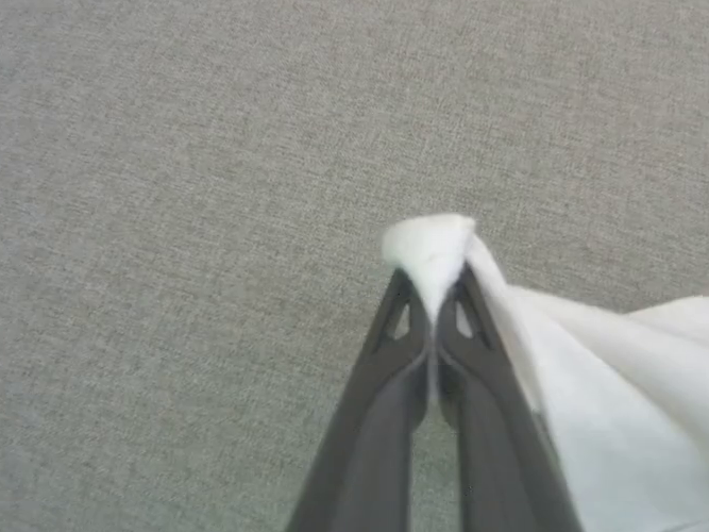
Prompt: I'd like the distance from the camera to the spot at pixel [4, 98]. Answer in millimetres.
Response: Depth: 189 mm.

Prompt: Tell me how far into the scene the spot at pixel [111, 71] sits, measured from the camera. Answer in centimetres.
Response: It's about 19.0 cm away.

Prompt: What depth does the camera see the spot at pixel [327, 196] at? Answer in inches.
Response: 6.5 in.

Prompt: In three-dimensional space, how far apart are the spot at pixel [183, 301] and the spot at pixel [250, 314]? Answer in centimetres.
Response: Close to 2.0 cm.

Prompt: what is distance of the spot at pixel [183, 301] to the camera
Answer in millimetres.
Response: It's about 157 mm away.

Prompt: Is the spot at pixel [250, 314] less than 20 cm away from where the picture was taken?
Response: Yes

